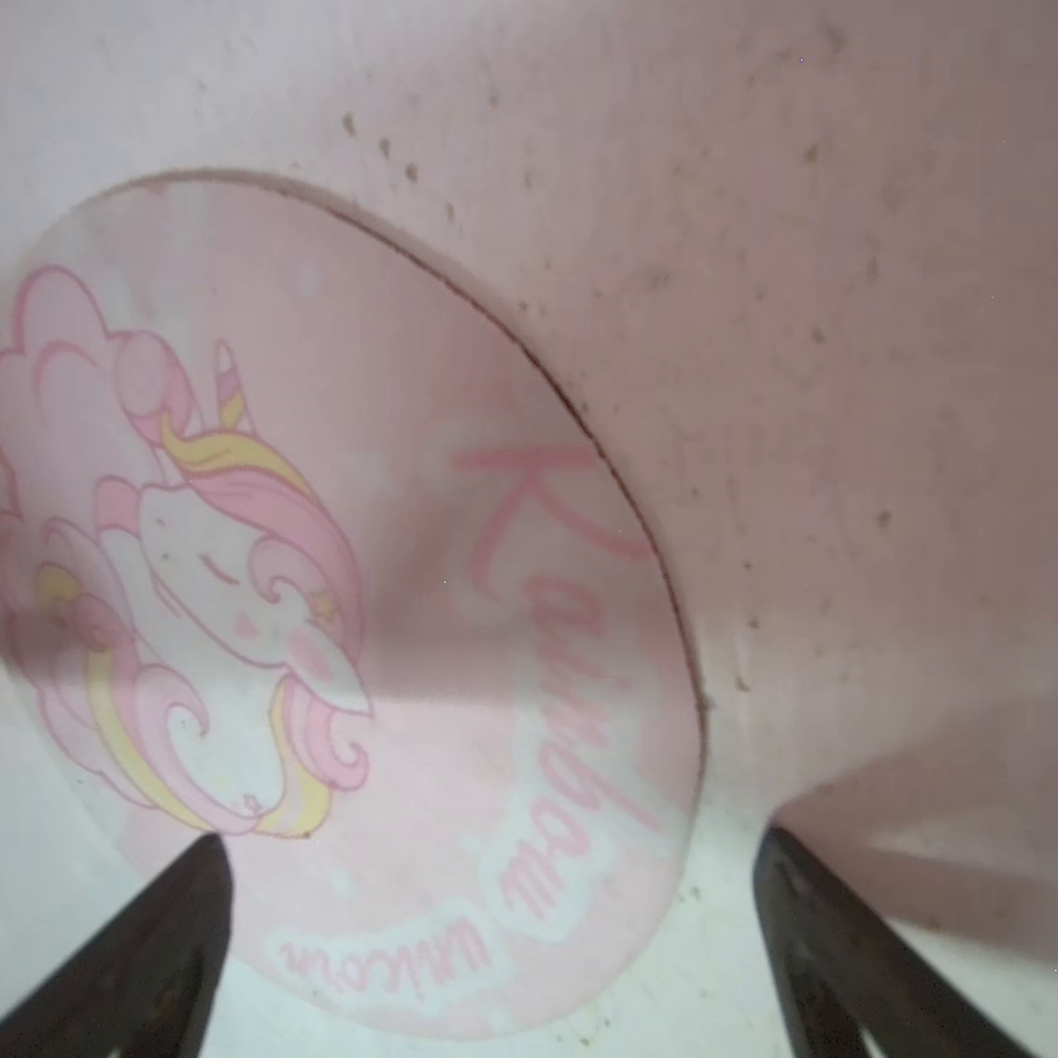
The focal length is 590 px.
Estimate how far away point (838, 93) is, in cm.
6.4
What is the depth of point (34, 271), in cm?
11.7
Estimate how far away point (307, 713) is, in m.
0.128
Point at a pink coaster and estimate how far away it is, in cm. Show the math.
Location: (342, 633)
Edges: (59, 225), (598, 992)
Apparent span = √((598 - 59)² + (992 - 225)²) = 937 px
Actual span ≈ 17.5 cm
Distance = focal length × actual span / apparent span = 590 × 17.5 / 937 = 11.0 cm
